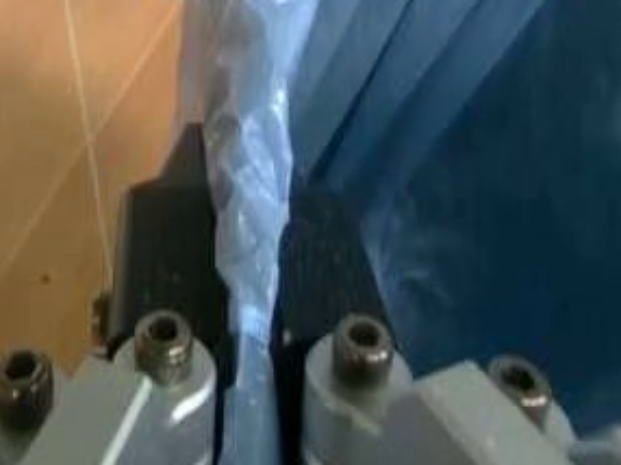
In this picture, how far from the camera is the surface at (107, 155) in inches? about 19.0 in
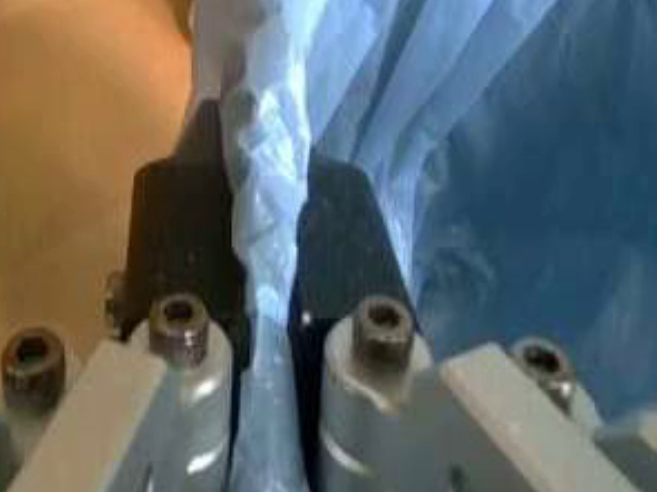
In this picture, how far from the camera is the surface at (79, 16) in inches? about 19.8 in
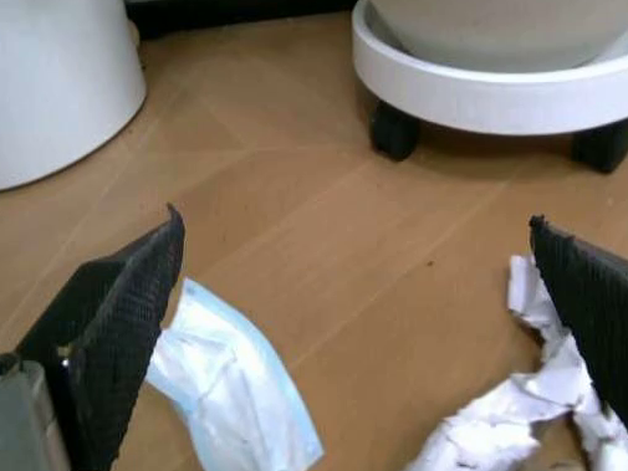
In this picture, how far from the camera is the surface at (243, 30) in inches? about 36.5 in
